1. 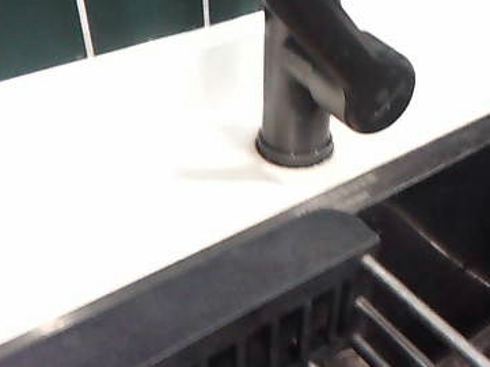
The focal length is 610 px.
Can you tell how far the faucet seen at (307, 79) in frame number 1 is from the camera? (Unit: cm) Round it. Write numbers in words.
thirty-one centimetres
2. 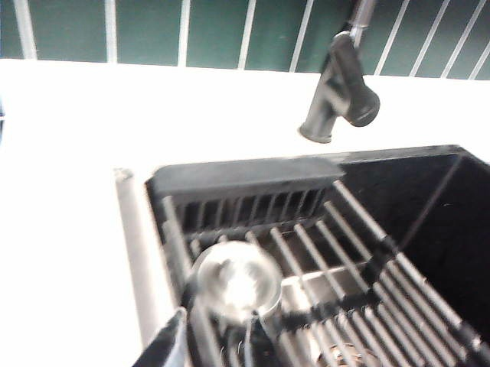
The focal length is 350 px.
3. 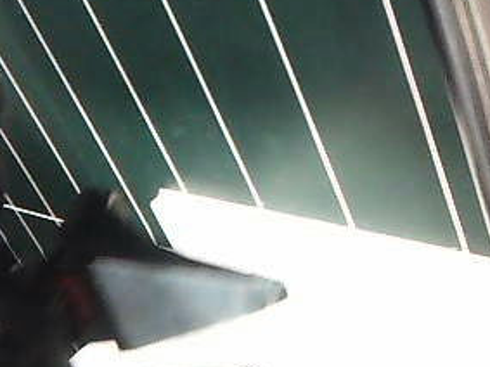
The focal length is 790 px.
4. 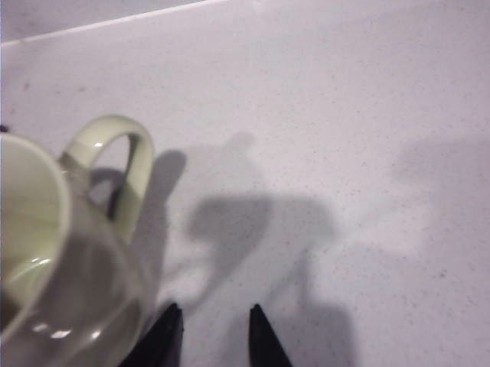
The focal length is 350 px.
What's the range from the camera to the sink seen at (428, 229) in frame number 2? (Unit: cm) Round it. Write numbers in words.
fifty-six centimetres
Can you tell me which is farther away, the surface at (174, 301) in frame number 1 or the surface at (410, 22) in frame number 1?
the surface at (410, 22) in frame number 1
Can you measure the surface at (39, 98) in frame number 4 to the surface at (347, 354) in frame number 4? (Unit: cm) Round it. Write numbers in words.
twenty-seven centimetres
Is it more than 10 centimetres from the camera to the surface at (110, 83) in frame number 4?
yes
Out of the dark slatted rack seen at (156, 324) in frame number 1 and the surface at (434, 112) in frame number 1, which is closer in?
the dark slatted rack seen at (156, 324) in frame number 1
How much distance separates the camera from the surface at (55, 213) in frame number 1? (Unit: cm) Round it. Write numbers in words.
thirty-three centimetres
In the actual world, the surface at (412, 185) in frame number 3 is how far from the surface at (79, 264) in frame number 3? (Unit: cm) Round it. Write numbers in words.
eighteen centimetres
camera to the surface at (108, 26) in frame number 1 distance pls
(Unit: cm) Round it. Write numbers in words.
thirty-five centimetres
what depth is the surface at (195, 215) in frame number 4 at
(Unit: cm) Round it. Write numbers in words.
twenty centimetres
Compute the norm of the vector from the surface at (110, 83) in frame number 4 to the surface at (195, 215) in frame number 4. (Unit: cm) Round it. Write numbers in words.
fourteen centimetres
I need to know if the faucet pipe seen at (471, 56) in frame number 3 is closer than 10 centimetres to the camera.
no
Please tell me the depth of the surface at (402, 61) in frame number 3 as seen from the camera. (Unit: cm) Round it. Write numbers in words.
thirty-five centimetres
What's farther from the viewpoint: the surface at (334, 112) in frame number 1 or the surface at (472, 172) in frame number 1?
the surface at (472, 172) in frame number 1
